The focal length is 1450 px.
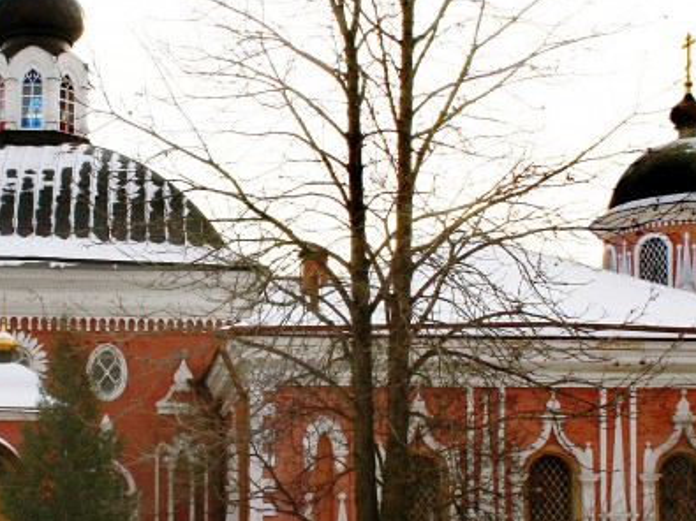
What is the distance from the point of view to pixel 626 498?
21.7m

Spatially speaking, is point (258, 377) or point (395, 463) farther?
point (258, 377)

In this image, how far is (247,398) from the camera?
15.0 m

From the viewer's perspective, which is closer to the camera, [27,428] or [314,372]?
[314,372]

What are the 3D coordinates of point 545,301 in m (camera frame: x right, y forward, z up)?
(1.65, 12.31, -0.35)

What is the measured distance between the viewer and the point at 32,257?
80.4ft

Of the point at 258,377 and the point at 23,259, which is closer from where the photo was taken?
the point at 258,377

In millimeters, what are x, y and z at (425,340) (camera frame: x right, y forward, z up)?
(690, 13067, -715)

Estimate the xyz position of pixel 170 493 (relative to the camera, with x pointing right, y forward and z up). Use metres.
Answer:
(-2.99, 24.44, -3.92)

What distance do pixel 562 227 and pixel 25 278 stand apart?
14176 millimetres

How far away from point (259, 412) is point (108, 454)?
269 cm

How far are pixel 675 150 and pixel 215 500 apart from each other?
43.0 ft

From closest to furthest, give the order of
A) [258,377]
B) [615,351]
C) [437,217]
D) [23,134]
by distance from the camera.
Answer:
1. [437,217]
2. [258,377]
3. [615,351]
4. [23,134]

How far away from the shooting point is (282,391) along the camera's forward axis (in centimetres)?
1466

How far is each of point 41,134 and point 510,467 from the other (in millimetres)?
16172

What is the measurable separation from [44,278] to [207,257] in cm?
1190

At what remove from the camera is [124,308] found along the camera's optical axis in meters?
23.7

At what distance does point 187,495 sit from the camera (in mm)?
24673

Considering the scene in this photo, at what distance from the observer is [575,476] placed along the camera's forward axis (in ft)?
72.1

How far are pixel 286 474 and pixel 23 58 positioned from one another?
1188 cm

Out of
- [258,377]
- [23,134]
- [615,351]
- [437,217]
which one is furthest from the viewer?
[23,134]

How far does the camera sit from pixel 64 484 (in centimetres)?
1691

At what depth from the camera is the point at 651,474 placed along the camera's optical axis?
21.9 metres
